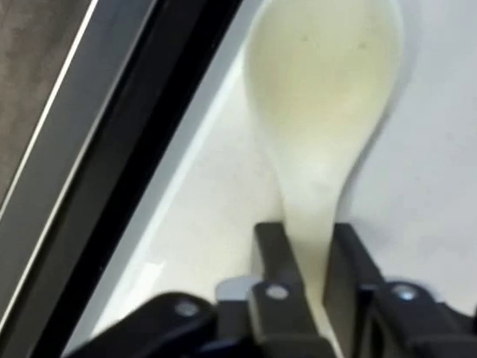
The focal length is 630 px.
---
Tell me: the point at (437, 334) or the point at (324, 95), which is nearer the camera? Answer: The point at (437, 334).
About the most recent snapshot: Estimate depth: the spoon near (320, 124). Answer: 162 mm.
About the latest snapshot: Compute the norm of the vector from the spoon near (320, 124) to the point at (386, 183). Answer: 26 mm.
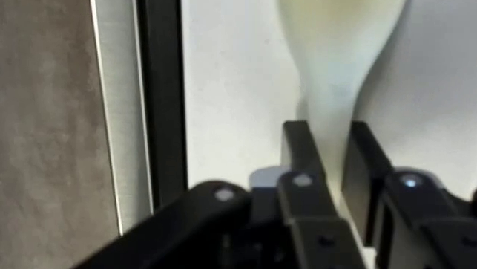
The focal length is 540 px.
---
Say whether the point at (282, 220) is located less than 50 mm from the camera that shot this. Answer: No.
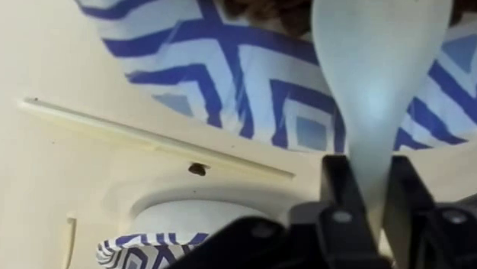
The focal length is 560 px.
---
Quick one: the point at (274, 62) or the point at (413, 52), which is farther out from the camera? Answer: The point at (274, 62).
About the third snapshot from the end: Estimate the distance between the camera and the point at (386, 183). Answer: 172 mm.
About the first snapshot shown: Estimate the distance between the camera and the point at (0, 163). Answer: 1023 mm.
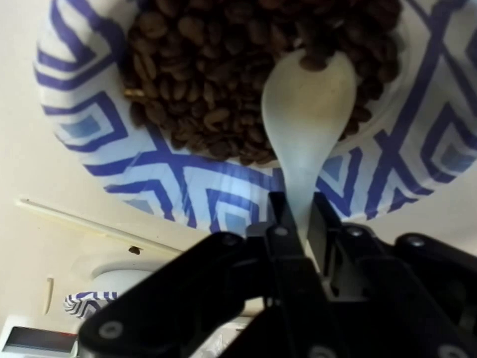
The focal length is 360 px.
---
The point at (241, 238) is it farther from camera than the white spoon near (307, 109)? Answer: No.
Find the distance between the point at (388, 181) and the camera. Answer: 165 mm.
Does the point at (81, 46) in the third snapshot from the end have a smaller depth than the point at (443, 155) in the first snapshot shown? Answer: No.
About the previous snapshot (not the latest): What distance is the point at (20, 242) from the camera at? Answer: 513 mm.
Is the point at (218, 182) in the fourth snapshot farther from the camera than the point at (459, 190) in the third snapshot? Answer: No.
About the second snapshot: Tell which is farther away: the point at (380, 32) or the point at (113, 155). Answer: The point at (113, 155).
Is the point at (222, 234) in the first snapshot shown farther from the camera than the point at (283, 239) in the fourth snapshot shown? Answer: Yes.
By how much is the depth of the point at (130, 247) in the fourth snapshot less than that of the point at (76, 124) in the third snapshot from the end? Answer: 889 mm.
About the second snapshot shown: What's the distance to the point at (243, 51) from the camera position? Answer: 163 mm.
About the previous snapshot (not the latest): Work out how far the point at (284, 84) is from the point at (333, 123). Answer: 23 mm.
